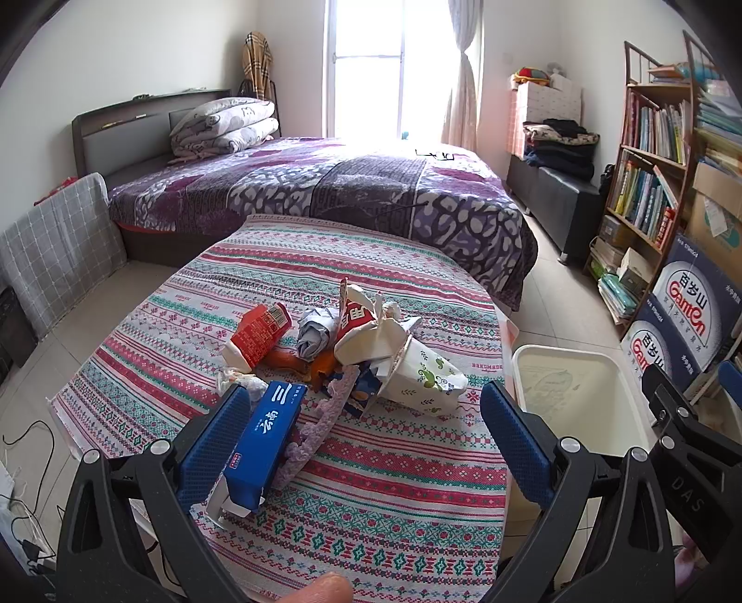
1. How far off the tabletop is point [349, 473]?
0.0 inches.
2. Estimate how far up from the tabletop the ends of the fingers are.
6.3 inches.
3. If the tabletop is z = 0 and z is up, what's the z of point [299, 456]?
0.6 inches.
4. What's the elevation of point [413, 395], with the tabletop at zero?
1.3 inches.
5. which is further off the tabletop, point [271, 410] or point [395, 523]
Point [271, 410].
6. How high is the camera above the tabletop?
10.6 inches.
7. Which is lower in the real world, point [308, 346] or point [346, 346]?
Point [308, 346].
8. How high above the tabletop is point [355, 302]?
3.3 inches.
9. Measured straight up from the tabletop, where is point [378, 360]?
1.4 inches.
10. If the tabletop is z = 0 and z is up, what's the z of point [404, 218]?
0.8 inches.
